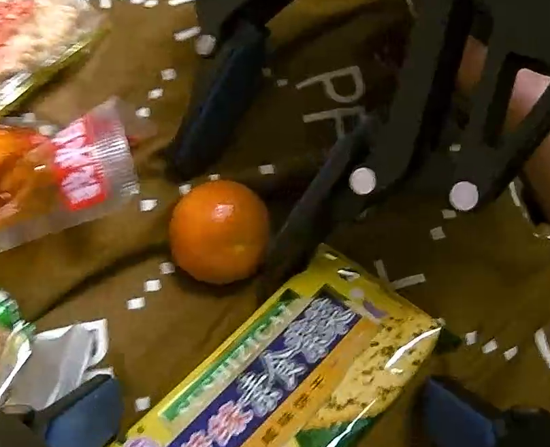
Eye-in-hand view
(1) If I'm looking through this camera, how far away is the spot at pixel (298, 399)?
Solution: 12.6 cm
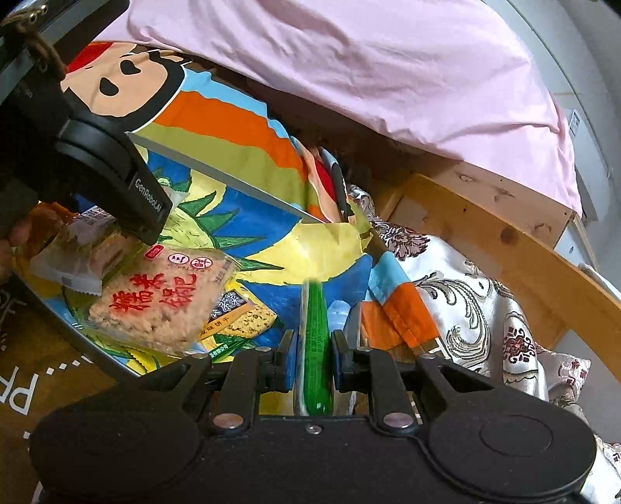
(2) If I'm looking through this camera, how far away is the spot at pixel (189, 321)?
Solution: 14.6 cm
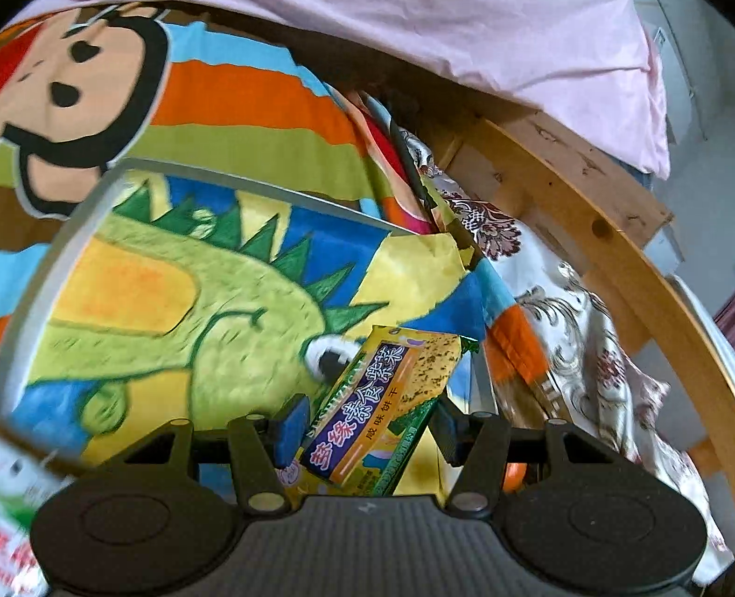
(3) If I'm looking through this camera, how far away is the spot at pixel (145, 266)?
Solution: 23.5 cm
